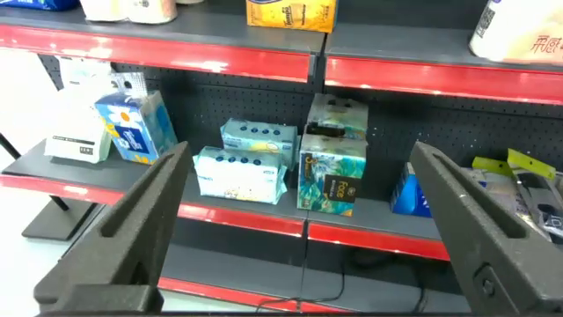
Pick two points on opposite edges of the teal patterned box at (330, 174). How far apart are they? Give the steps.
Actual span ~ 13.1 cm
Opposite edges: (299, 171), (361, 178)
Apparent span = sqrt((361 - 299)**2 + (178 - 171)**2) = 62 px
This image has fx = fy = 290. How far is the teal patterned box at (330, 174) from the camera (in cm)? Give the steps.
Depth = focal length * actual span / apparent span = 290 * 13.1 / 62 = 61.3 cm
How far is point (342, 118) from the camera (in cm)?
66.7
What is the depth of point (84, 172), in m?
0.802
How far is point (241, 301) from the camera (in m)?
0.926
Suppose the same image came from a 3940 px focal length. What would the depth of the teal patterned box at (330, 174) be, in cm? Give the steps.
Depth = focal length * actual span / apparent span = 3940 * 13.1 / 62 = 832.5 cm
